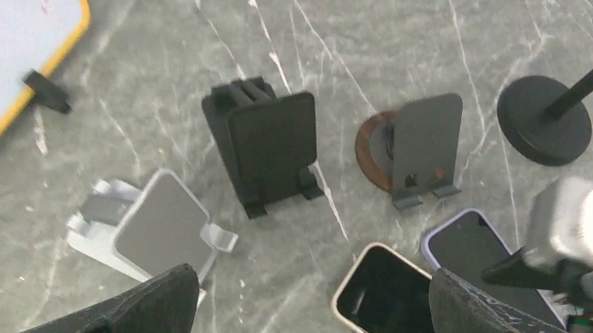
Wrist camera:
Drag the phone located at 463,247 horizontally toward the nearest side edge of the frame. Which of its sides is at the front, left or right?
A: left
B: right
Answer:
B
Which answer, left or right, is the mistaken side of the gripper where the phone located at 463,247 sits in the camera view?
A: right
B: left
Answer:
B
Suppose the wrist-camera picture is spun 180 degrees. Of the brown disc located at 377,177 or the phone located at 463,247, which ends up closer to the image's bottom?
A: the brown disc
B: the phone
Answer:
A
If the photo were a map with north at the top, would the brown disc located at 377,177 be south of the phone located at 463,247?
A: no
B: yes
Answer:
A
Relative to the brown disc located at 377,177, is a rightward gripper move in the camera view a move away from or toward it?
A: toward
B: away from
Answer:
A
